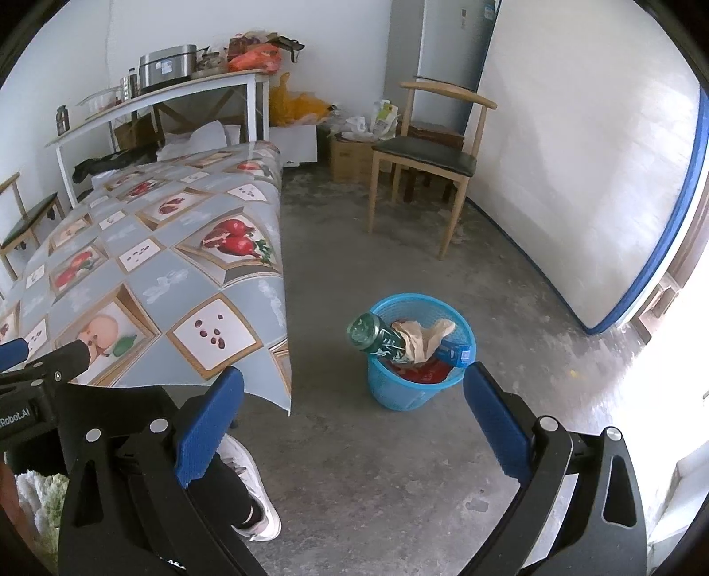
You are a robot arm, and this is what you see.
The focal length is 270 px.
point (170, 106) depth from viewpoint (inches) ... 51
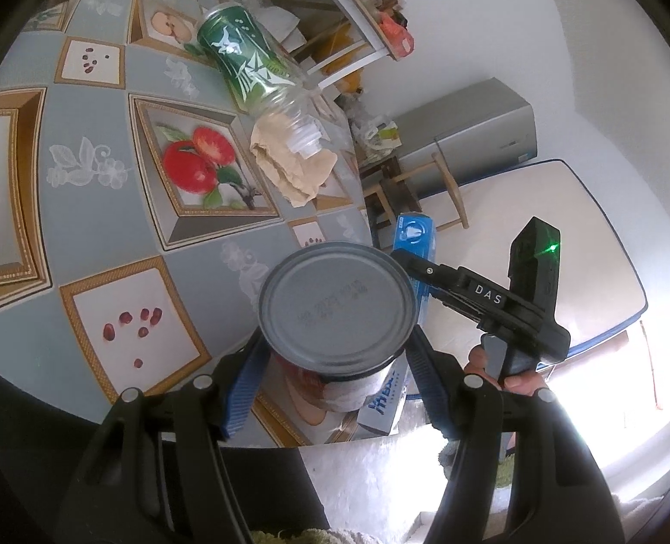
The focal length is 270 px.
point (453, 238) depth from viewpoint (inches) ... 66
